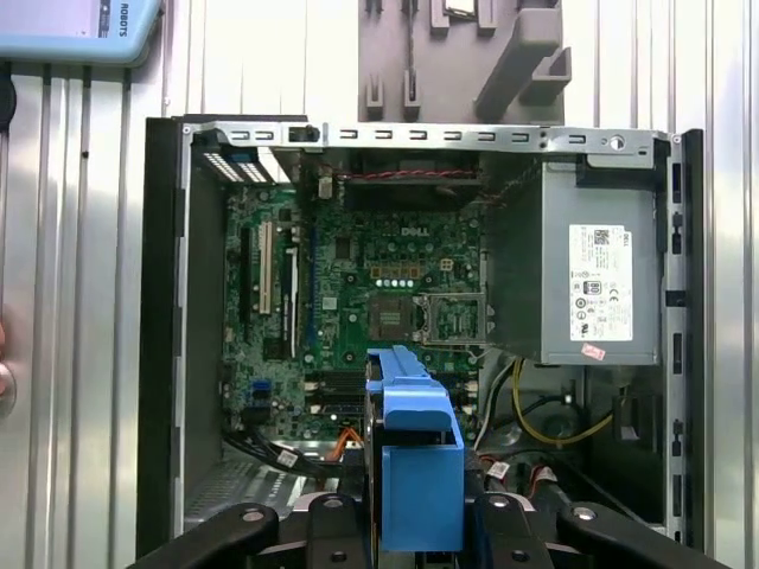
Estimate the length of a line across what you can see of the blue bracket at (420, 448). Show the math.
True size ≈ 2.1 cm
Endpoints: (382, 452), (462, 445)
Size in the image = √((462 − 382)² + (452 − 445)²) = 80 px
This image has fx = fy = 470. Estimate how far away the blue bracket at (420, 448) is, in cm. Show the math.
Depth = focal length × true size ÷ size in the image = 470 × 2.1 ÷ 80 = 12.3 cm
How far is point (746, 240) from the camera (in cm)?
48.1
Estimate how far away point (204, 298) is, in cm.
36.7
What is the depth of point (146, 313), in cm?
29.1
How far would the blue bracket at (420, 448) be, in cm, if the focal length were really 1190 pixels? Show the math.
Depth = focal length × true size ÷ size in the image = 1190 × 2.1 ÷ 80 = 31.2 cm
